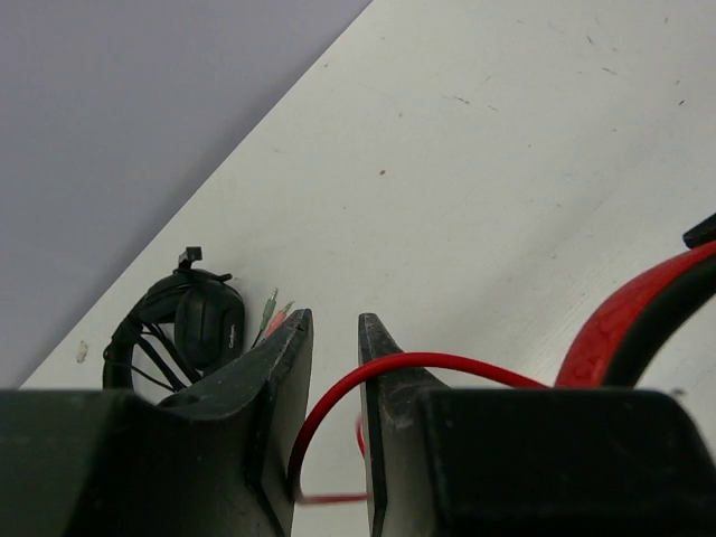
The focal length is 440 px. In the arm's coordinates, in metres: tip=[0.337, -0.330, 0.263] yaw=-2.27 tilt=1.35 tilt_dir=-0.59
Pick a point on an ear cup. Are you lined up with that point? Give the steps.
Ear cup: at (209, 319)
Where the gripper would land, going straight down: (473, 413)
Gap right in the picture ≈ -0.233 m
Gap up in the picture ≈ 0.093 m
Picture right, in the arm's axes = (cos(yaw), sin(yaw)) = (cos(-2.27), sin(-2.27)) = (-0.644, -0.765)
Picture up, in the arm's axes = (-sin(yaw), cos(yaw)) = (0.765, -0.644)
Move = gap right × picture right + gap up × picture up = -0.233 × (-0.644, -0.765) + 0.093 × (0.765, -0.644) = (0.221, 0.118) m
Target = tip + move = (0.337, -0.330) + (0.221, 0.118) = (0.558, -0.212) m
Distance to move = √(0.221² + 0.118²) = 0.251 m
Lined up (within 0.02 m)? 0.251 ≥ 0.02, so no
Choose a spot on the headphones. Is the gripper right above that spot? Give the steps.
Headphones: at (192, 299)
Where the gripper would land, going straight down: (473, 413)
Gap right in the picture ≈ -0.248 m
Gap up in the picture ≈ 0.112 m
Picture right, in the arm's axes = (cos(yaw), sin(yaw)) = (cos(-2.27), sin(-2.27)) = (-0.644, -0.765)
Picture up, in the arm's axes = (-sin(yaw), cos(yaw)) = (0.765, -0.644)
Move = gap right × picture right + gap up × picture up = -0.248 × (-0.644, -0.765) + 0.112 × (0.765, -0.644) = (0.245, 0.118) m
Target = tip + move = (0.337, -0.330) + (0.245, 0.118) = (0.582, -0.212) m
Distance to move = √(0.245² + 0.118²) = 0.272 m
Lined up (within 0.02 m)? 0.272 ≥ 0.02, so no
